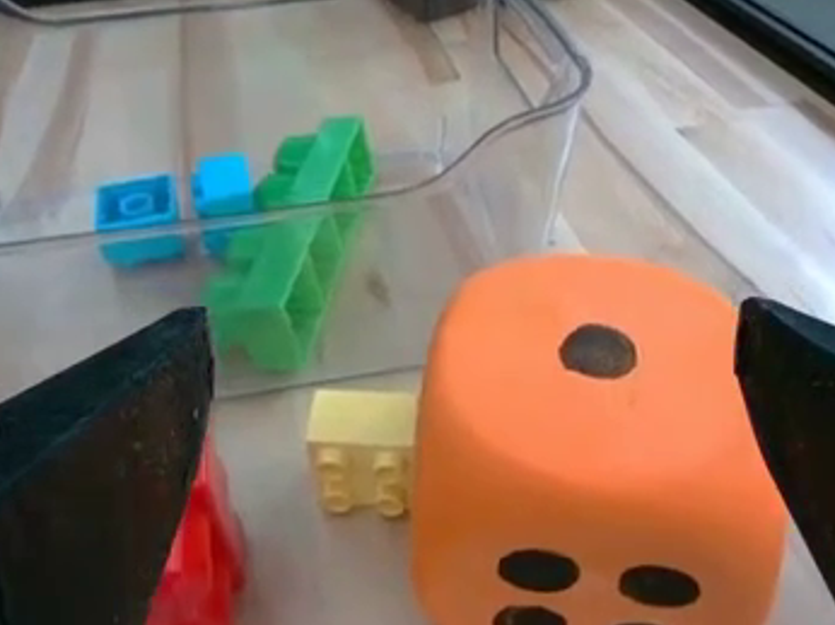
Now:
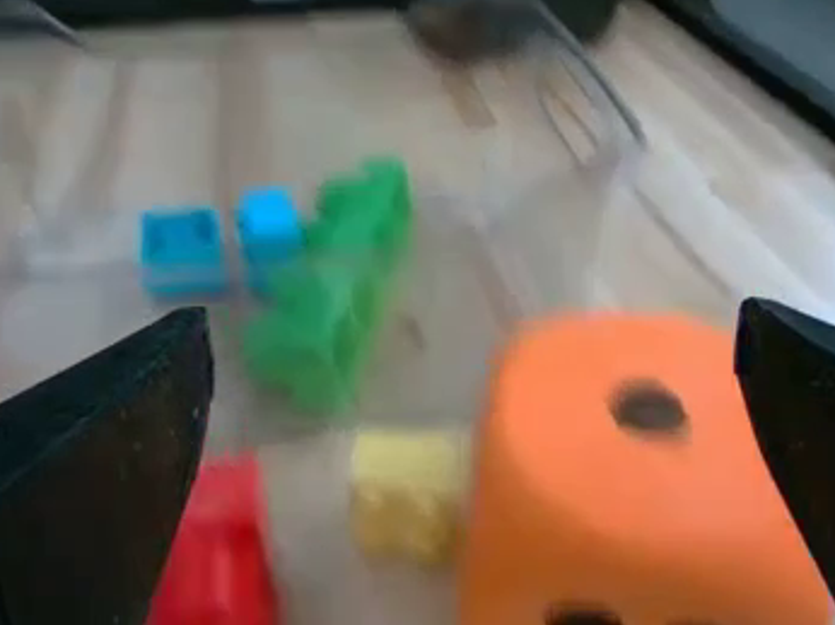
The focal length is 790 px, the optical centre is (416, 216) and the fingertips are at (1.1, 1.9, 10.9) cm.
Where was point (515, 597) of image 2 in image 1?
[467, 551]
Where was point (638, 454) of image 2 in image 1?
[591, 403]
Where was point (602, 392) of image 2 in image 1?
[553, 338]
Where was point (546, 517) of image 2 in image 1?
[494, 470]
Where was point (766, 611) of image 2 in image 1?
[722, 552]
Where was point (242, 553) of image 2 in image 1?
[196, 515]
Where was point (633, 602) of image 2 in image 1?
[588, 550]
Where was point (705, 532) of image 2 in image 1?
[658, 476]
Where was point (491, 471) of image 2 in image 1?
[435, 422]
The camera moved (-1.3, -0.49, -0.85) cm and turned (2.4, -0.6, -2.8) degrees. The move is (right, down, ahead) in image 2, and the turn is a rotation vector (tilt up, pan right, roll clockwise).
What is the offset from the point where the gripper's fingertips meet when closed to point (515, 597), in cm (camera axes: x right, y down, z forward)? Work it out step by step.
Same point in image 1: (467, 551)
Lens distortion: small
Without the rotation = (467, 551) rotated by (-2.4, 0.6, 2.8) degrees = (459, 593)
Disparity in x = 459 - 515 = -56 px
Pixels from centre = 459 - 416 = 43 px
Depth = (focal length * move right - pixels from centre * move ahead) / disparity = (790 * (-1.3) - 43 * (-0.85)) / (-56) = (-1027 - (-36.55)) / (-56) = -990.45 / (-56) = 17.7 cm
Right of the camera = (x - centre x) * depth / focal length = (515 - 416) * 17.7 / 790 = 2.2 cm
Down from the camera = (y - centre y) * depth / focal length = (597 - 216) * 17.7 / 790 = 8.5 cm
From the fingertips = (right, down, depth) - fingertips = (2.2, 8.5, 17.7) - (1.1, 1.9, 10.9) = (1.1, 6.6, 6.8) cm
Between the fingers? no
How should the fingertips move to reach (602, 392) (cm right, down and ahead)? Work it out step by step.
Same point in image 1: (553, 338)
Lens distortion: small
Without the rotation = (553, 338) rotated by (-2.4, 0.6, 2.8) degrees = (556, 379)
Disparity in x = 556 - 602 = -46 px
Pixels from centre = 556 - 416 = 140 px
Depth = (focal length * move right - pixels from centre * move ahead) / disparity = (790 * (-1.3) - 140 * (-0.85)) / (-46) = (-1027 - (-119)) / (-46) = -908 / (-46) = 19.7 cm
Right of the camera = (x - centre x) * depth / focal length = (602 - 416) * 19.7 / 790 = 4.6 cm
Down from the camera = (y - centre y) * depth / focal length = (392 - 216) * 19.7 / 790 = 4.4 cm
From the fingertips = (right, down, depth) - fingertips = (4.6, 4.4, 19.7) - (1.1, 1.9, 10.9) = (3.5, 2.5, 8.8) cm
Between the fingers? no
